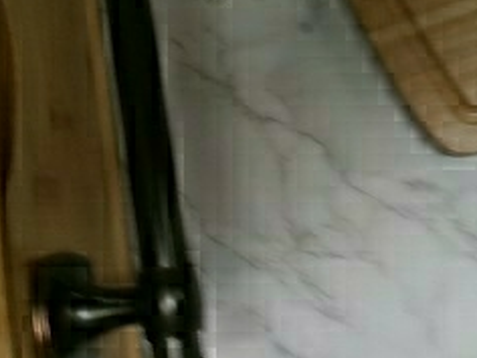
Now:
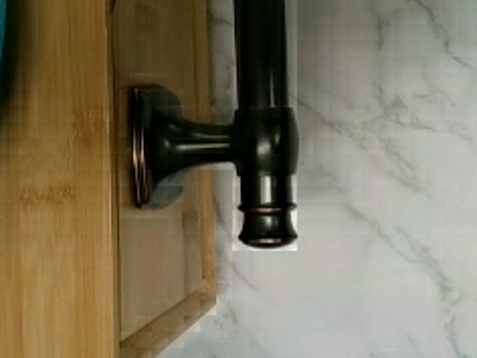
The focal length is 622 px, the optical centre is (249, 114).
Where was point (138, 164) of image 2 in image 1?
[43, 339]
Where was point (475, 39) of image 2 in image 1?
[370, 168]
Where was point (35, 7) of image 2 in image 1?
out of view
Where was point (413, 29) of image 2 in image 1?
[310, 162]
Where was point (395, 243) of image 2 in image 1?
out of view
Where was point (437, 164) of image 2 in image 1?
[352, 292]
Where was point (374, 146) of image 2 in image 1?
[291, 280]
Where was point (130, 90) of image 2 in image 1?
[32, 268]
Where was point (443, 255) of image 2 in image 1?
out of view
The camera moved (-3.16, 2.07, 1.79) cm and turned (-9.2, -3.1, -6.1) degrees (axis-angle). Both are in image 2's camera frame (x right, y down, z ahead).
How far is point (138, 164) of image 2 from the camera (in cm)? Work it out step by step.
Match in image 1: (43, 339)
Lens distortion: small
With the camera's turn undone = (43, 339) rotated by (9.2, 3.1, 6.1) degrees = (71, 209)
Shift in x = 71 − 138 = -67 px
Pixels from centre = 71 − 249 = -178 px
Depth = (focal length × move right − pixels from centre × move ahead) / shift = (622 × (-3.16) − (-178) × 1.79) / (-67) = (-1965.52 − (-318.62)) / (-67) = -1646.9 / (-67) = 24.6 cm
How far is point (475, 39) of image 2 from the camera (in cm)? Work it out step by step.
Match in image 1: (370, 168)
Lens distortion: small
With the camera's turn undone = (370, 168) rotated by (9.2, 3.1, 6.1) degrees = (404, 83)
Shift in x = 404 − 475 = -71 px
Pixels from centre = 404 − 249 = 155 px
Depth = (focal length × move right − pixels from centre × move ahead) / shift = (622 × (-3.16) − 155 × 1.79) / (-71) = (-1965.52 − 277.45) / (-71) = -2242.97 / (-71) = 31.6 cm
